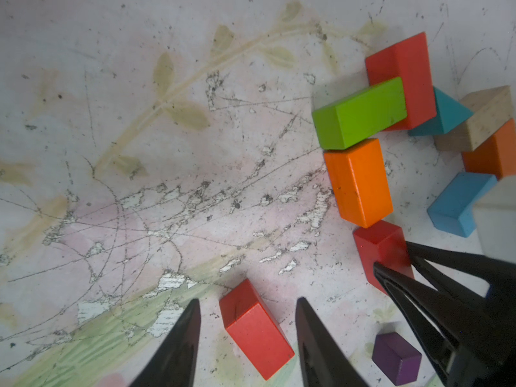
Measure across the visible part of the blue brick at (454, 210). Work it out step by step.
Actual size ≈ 6.2 cm
Endpoints: (445, 231), (472, 173)
Size in pixels = √((472 - 445)² + (231 - 173)²) = 64 px
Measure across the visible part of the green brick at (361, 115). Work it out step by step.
Actual size ≈ 3.1 cm
Endpoints: (353, 94), (370, 135)
Size in pixels = √((370 - 353)² + (135 - 94)²) = 44 px
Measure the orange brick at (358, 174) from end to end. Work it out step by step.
Actual size ≈ 6.1 cm
Endpoints: (351, 147), (371, 224)
Size in pixels = √((371 - 351)² + (224 - 147)²) = 80 px
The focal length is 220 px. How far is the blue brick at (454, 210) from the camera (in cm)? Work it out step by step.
Depth = focal length · actual size / size in pixels = 220 · 6.2 / 64 = 21.3 cm
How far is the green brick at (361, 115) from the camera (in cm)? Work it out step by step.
Depth = focal length · actual size / size in pixels = 220 · 3.1 / 44 = 15.5 cm
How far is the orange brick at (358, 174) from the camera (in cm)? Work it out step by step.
Depth = focal length · actual size / size in pixels = 220 · 6.1 / 80 = 16.8 cm
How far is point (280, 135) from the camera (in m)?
0.170
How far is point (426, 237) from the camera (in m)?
0.238
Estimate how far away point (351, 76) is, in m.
0.181
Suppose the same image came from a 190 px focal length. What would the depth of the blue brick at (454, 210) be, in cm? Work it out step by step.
Depth = focal length · actual size / size in pixels = 190 · 6.2 / 64 = 18.4 cm
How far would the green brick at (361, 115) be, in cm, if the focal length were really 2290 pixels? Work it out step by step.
Depth = focal length · actual size / size in pixels = 2290 · 3.1 / 44 = 161.3 cm
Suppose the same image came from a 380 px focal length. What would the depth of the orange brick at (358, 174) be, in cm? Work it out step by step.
Depth = focal length · actual size / size in pixels = 380 · 6.1 / 80 = 29.0 cm
